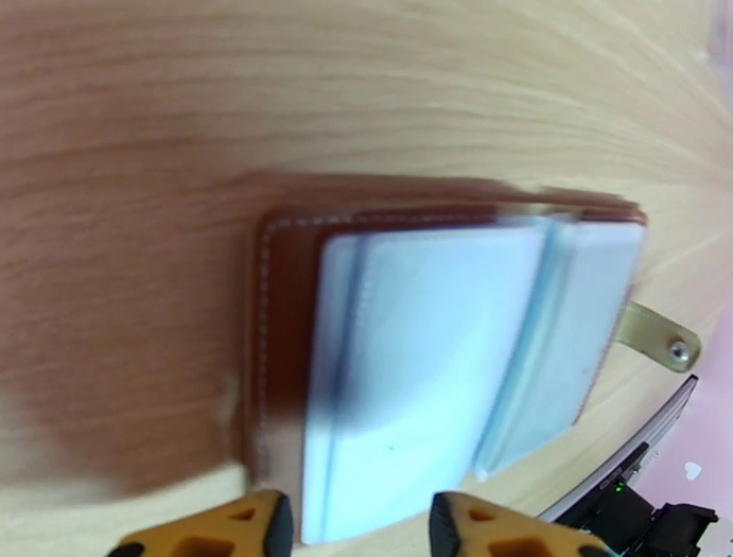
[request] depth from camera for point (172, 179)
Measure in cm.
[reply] 6.6 cm.
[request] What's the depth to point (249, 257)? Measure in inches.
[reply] 3.1 in.
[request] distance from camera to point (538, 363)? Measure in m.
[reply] 0.128 m.
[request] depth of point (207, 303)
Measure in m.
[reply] 0.078 m.
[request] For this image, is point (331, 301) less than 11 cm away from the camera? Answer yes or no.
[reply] Yes.
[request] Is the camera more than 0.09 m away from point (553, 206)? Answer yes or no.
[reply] Yes.
